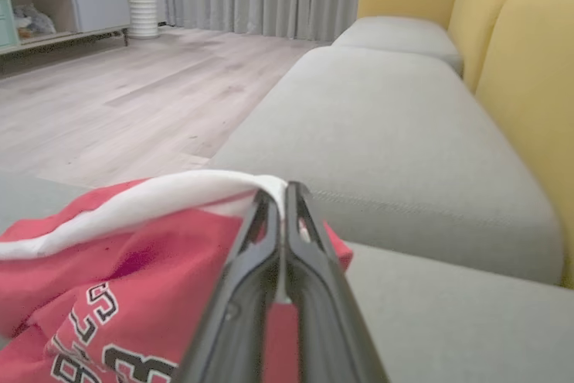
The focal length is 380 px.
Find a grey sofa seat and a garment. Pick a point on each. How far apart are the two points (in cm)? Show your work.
Grey sofa seat: pixel (368, 127), depth ≈ 70.6 cm
Garment: pixel (97, 301), depth ≈ 13.3 cm
Offset in the image plane ≈ 25.9 cm
Depth offset = 70.6 - 13.3 = 57.3 cm
Straight-line distance = √(offset in the image plane² + depth offset²) = √(25.9² + 57.3²) = 62.9 cm
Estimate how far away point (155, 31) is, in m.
3.277
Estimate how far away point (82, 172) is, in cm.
122.6
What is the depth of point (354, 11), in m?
3.407
